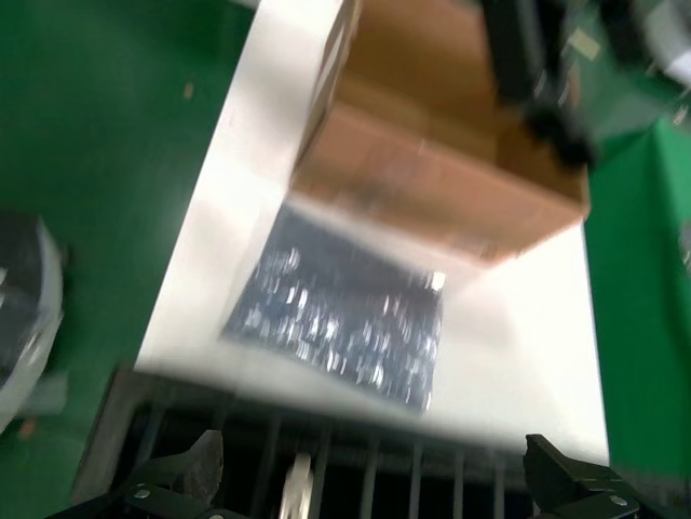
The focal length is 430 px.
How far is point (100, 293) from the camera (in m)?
1.056
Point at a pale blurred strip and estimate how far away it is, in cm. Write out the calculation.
Position in the image: (290, 488)
Edge pixels: (283, 484), (313, 488)
Span in the image = √((313 - 283)² + (488 - 484)²) = 30 px
Real span ≈ 2.1 cm
Distance = focal length · real span / span in the image = 430 · 2.1 / 30 = 30.1 cm
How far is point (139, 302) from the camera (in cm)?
108.6
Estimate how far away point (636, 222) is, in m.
0.922
